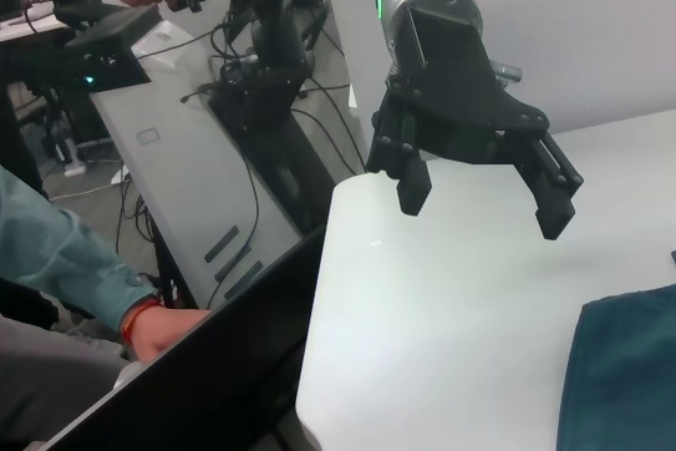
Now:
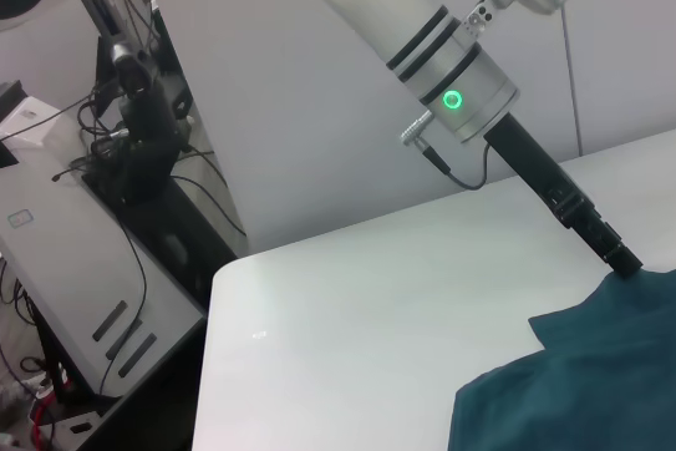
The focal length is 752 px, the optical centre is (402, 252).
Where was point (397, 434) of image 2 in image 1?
[515, 341]
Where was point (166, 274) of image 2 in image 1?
[277, 205]
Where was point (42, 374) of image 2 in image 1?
[155, 290]
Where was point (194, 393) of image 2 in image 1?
[307, 295]
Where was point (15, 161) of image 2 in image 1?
[148, 80]
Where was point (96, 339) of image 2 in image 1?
[207, 260]
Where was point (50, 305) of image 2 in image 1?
[168, 223]
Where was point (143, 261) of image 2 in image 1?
[258, 189]
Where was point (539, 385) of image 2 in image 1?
[672, 309]
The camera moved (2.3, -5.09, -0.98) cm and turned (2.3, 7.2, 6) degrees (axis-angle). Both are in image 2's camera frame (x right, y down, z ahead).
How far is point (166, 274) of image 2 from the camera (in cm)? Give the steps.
Same point in image 1: (277, 205)
Lens distortion: small
Without the rotation = (277, 205) rotated by (-2.3, -7.2, -6) degrees = (175, 253)
Disparity in y = 253 - 274 = -21 px
Pixels from centre = 253 - 252 = 1 px
Depth = (focal length * move down - pixels from centre * move ahead) / disparity = (752 * (-5.09) - 1 * (-0.98)) / (-21) = (-3827.68 - (-0.98)) / (-21) = -3826.7 / (-21) = 182.2 cm
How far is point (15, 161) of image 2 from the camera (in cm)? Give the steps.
Same point in image 1: (148, 80)
Lens distortion: small
Without the rotation = (148, 80) rotated by (-2.3, -7.2, -6) degrees = (24, 137)
Disparity in y = 137 - 161 = -24 px
Pixels from centre = 137 - 252 = -115 px
Depth = (focal length * move down - pixels from centre * move ahead) / disparity = (752 * (-5.09) - (-115) * (-0.98)) / (-24) = (-3827.68 - 112.7) / (-24) = -3940.38 / (-24) = 164.2 cm
